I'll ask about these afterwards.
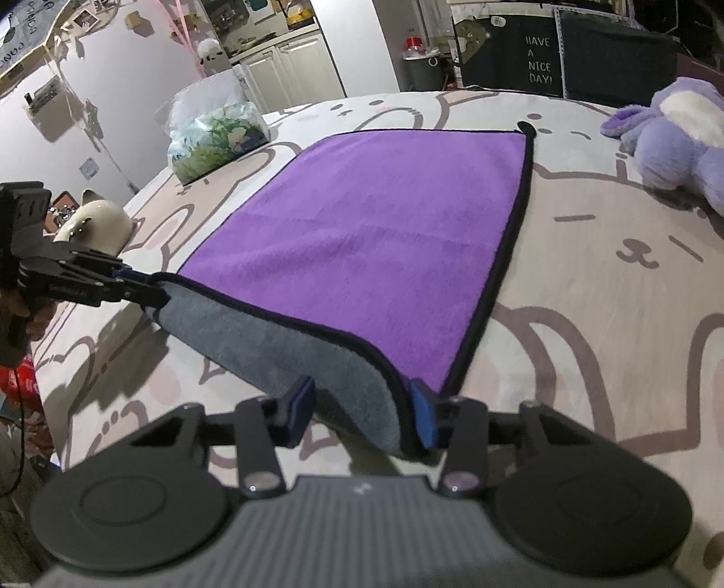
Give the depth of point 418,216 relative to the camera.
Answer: 257 mm.
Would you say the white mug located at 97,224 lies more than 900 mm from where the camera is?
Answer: No.
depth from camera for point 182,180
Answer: 506 mm.
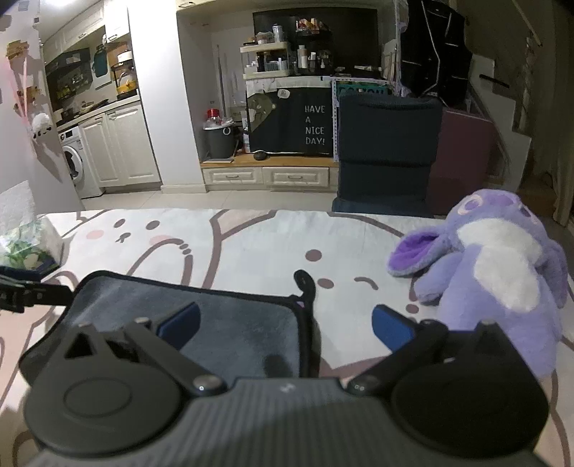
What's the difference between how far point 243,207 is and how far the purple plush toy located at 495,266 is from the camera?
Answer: 1694 mm.
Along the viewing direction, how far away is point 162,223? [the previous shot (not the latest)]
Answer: 444 mm.
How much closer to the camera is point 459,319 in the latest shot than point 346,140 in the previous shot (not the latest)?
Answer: 223 mm.
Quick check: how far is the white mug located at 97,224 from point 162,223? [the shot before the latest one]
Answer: 120 mm.
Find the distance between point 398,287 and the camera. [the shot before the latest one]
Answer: 218 mm.
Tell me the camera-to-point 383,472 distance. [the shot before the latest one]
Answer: 152 mm.
